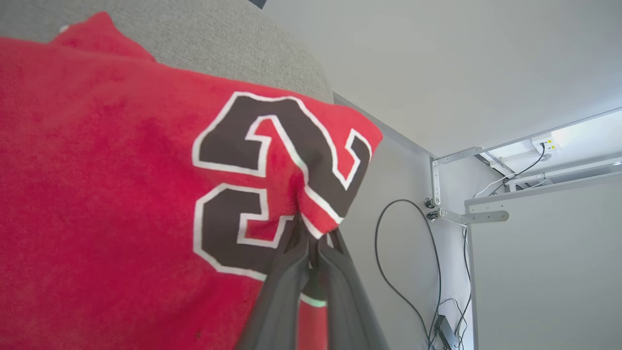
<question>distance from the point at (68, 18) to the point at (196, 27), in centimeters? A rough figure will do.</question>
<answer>10</answer>
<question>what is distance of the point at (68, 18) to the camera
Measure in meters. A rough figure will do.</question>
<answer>0.17</answer>
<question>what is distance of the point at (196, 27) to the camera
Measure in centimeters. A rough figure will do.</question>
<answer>24</answer>
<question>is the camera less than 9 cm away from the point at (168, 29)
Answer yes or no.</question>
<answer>No.</answer>
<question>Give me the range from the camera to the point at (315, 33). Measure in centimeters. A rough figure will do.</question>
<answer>61</answer>
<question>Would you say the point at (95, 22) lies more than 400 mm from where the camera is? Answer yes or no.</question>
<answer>No.</answer>
